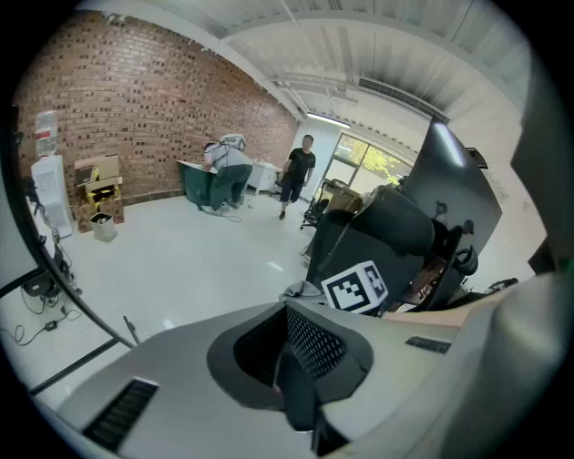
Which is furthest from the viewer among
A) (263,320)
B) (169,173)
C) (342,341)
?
(169,173)

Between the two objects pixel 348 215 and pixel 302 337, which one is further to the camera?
pixel 348 215

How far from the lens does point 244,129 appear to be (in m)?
2.177

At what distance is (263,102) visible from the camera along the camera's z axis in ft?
7.050

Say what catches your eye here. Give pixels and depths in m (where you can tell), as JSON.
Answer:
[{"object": "cloth", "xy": [302, 291]}, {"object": "chair", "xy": [388, 229], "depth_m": 0.427}]

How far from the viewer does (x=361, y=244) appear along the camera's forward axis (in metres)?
0.462

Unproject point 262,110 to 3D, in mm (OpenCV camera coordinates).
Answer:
(-497, -2424, 2250)

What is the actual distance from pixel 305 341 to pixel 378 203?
47.9 centimetres

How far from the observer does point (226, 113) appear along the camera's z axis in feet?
5.626

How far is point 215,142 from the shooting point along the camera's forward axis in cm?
186.6

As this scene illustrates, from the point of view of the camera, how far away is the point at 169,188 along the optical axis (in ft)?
5.289

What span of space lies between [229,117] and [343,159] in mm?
3204

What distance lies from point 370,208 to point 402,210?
0.128 metres

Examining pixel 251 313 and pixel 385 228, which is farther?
pixel 385 228

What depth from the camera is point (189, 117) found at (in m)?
1.311

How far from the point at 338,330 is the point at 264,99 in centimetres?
342.0

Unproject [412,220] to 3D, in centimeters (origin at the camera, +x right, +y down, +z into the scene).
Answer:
(45.8, -3.0, 39.8)

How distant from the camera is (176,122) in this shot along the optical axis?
121.8cm
